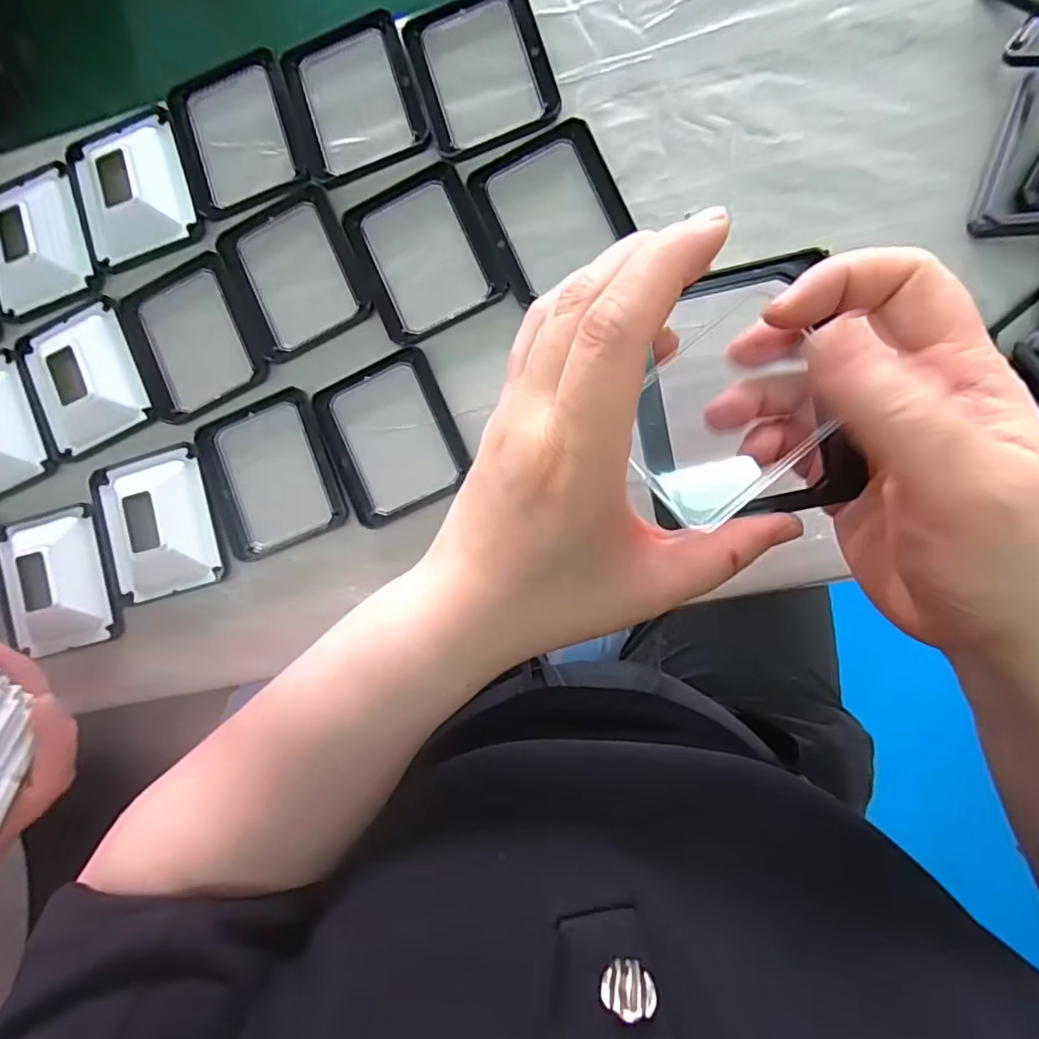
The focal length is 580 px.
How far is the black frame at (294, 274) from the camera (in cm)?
31.9
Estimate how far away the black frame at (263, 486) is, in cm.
31.6
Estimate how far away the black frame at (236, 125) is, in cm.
32.4
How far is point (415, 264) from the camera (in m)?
0.304
